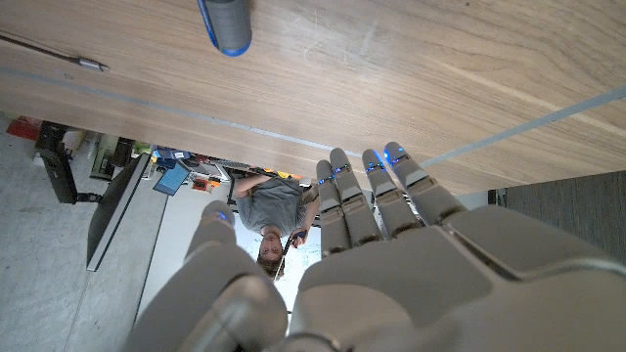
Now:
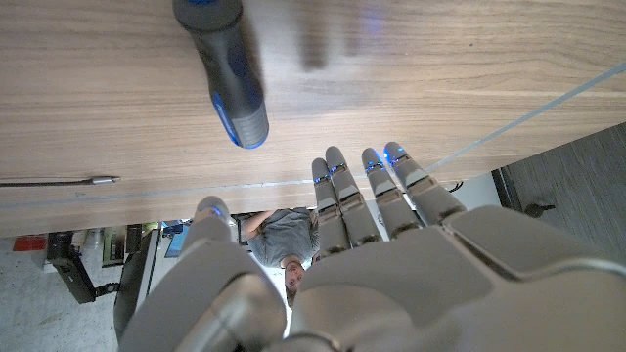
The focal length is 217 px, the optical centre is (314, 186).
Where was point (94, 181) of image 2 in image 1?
[81, 62]
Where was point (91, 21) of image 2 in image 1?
out of view
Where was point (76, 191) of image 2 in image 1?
[65, 71]
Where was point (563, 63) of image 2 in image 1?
[561, 64]
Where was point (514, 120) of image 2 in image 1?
[506, 129]
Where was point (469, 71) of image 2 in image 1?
[464, 43]
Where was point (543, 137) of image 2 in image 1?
[535, 163]
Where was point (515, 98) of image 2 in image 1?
[509, 97]
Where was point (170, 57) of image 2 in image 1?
out of view
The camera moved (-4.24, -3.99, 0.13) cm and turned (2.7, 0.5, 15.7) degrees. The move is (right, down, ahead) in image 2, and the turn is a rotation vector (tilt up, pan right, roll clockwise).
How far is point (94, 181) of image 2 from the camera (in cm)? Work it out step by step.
Match in image 1: (81, 62)
Lens distortion: small, but non-square pixels can throw off triangulation
Estimated depth ~ 26.7 cm
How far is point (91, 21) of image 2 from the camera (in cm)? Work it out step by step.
Match in image 1: out of view, so can't triangulate
Estimated depth ~ 10.9 cm
